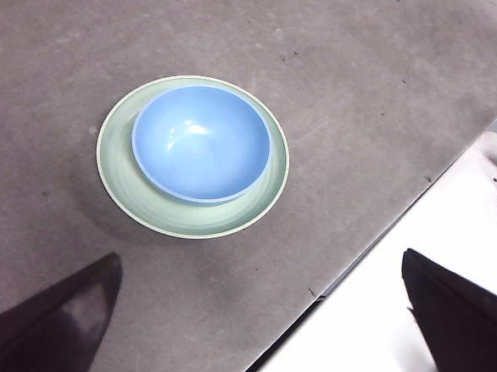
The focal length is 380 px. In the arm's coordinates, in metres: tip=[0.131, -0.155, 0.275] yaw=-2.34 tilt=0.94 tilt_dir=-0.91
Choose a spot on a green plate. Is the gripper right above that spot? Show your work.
Green plate: pixel (169, 215)
Going straight down, the gripper lands at: (210, 359)
Offset right in the picture ~ -0.051 m
Offset up in the picture ~ 0.125 m
Picture right, in the arm's axes = (cos(yaw), sin(yaw)) = (cos(-2.34), sin(-2.34)) = (-0.696, -0.718)
Picture up, in the arm's axes = (-sin(yaw), cos(yaw)) = (0.718, -0.696)
Move = offset right * picture right + offset up * picture up = -0.051 * (-0.696, -0.718) + 0.125 * (0.718, -0.696) = (0.125, -0.050) m
Target = tip + move = (0.131, -0.155) + (0.125, -0.050) = (0.256, -0.205) m
Distance to move = sqrt(0.125**2 + (-0.050)**2) = 0.135 m
Lined up (within 0.02 m)? 0.135 >= 0.02, so no
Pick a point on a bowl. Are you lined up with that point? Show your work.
Bowl: pixel (201, 139)
Going straight down, the gripper lands at: (210, 359)
Offset right in the picture ~ -0.027 m
Offset up in the picture ~ 0.223 m
Picture right, in the arm's axes = (cos(yaw), sin(yaw)) = (cos(-2.34), sin(-2.34)) = (-0.696, -0.718)
Picture up, in the arm's axes = (-sin(yaw), cos(yaw)) = (0.718, -0.696)
Move = offset right * picture right + offset up * picture up = -0.027 * (-0.696, -0.718) + 0.223 * (0.718, -0.696) = (0.179, -0.136) m
Target = tip + move = (0.131, -0.155) + (0.179, -0.136) = (0.310, -0.291) m
Distance to move = sqrt(0.179**2 + (-0.136)**2) = 0.225 m
Lined up (within 0.02 m)? 0.225 >= 0.02, so no
